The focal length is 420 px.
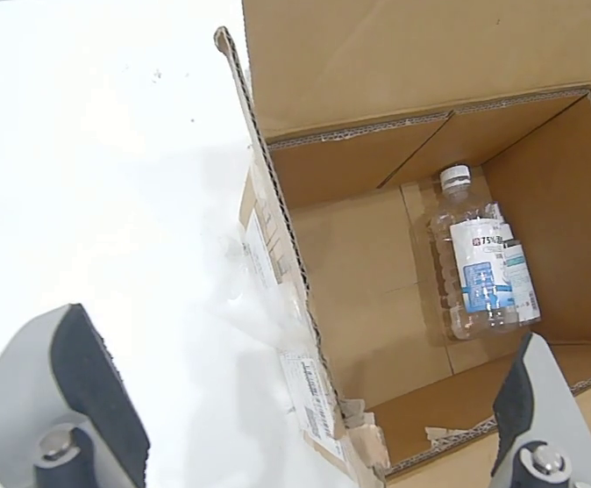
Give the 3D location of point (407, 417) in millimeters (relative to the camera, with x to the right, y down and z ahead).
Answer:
(101, 154, 353)

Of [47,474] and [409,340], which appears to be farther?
[409,340]

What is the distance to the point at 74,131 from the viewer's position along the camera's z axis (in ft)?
1.387

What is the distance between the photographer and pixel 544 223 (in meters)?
0.436

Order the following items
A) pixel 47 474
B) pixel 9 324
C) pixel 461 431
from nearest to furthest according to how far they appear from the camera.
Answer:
pixel 47 474 < pixel 461 431 < pixel 9 324

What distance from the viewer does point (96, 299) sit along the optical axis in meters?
0.389

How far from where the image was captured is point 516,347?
463 mm

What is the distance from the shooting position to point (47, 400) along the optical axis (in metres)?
0.085

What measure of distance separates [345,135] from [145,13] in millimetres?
295

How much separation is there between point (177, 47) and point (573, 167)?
409 mm

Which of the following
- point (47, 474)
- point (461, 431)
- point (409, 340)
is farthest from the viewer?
point (409, 340)

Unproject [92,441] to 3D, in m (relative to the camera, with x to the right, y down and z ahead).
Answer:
(-0.042, 0.040, 0.081)

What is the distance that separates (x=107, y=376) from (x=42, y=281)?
332 mm

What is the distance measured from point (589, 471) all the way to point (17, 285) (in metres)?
0.433

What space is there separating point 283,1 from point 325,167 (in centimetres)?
13.0

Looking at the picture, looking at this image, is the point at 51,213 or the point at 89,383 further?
the point at 51,213

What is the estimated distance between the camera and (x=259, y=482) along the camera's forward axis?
37.7cm

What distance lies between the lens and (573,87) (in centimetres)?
35.7

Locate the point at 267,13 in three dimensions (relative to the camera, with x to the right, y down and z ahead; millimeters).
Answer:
(-15, -125, 250)

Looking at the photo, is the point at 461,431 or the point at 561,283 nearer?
the point at 461,431

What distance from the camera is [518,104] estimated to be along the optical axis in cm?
34.6

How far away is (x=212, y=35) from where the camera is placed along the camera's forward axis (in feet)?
1.569

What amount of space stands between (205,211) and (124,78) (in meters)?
0.154
